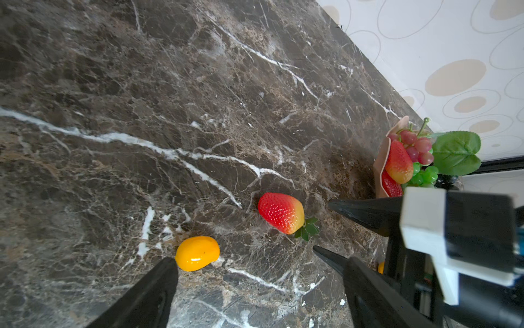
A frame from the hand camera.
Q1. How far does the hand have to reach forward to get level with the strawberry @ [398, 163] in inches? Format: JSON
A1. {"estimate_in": 6.8}

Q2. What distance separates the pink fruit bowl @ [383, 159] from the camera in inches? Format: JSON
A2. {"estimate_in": 11.3}

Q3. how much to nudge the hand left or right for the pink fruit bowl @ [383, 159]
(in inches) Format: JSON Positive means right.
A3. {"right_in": 7.7}

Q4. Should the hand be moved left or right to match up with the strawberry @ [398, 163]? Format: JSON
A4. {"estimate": "right"}

